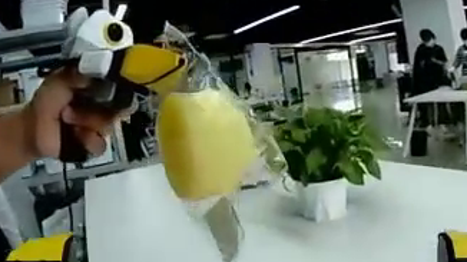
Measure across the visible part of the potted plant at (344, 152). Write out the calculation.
Physical span ≈ 26.1 cm
Opposite edges: (289, 172), (380, 140)
Span in the image = sqrt((380 - 289)^2 + (172 - 140)^2) = 96 px
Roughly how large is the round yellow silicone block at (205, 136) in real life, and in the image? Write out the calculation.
Physical span ≈ 6.7 cm
Opposite edges: (195, 92), (219, 195)
Span in the image = sqrt((219 - 195)^2 + (195 - 92)^2) = 106 px
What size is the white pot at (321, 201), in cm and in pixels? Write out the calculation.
Physical span ≈ 13.1 cm
Opposite edges: (300, 203), (346, 198)
Span in the image = sqrt((346 - 300)^2 + (203 - 198)^2) = 46 px
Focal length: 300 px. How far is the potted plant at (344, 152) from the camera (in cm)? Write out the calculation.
Distance from the camera = focal length * physical span / span in the image = 300 * 26.1 / 96 = 81.6 cm
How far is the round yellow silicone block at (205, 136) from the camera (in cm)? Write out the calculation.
Distance from the camera = focal length * physical span / span in the image = 300 * 6.7 / 106 = 19.0 cm
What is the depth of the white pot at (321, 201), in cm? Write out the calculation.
Distance from the camera = focal length * physical span / span in the image = 300 * 13.1 / 46 = 85.4 cm
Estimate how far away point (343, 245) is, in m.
0.660
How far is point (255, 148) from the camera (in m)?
0.185
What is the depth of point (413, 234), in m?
0.627
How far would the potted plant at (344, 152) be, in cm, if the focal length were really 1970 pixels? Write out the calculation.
Distance from the camera = focal length * physical span / span in the image = 1970 * 26.1 / 96 = 535.6 cm
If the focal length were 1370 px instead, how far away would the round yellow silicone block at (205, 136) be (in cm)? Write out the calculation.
Distance from the camera = focal length * physical span / span in the image = 1370 * 6.7 / 106 = 86.6 cm
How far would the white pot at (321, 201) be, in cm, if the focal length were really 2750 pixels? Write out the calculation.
Distance from the camera = focal length * physical span / span in the image = 2750 * 13.1 / 46 = 783.2 cm
